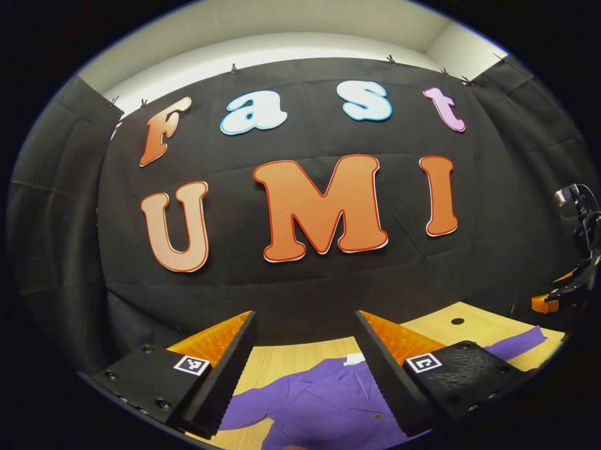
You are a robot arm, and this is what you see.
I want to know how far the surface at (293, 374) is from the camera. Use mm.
457 mm.
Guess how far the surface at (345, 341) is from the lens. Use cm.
62.2 cm.
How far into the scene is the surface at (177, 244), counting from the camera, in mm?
624 mm.
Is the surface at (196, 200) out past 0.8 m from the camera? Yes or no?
No.
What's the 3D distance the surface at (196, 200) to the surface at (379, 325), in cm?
67.3 cm.
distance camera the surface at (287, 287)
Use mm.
621 mm.
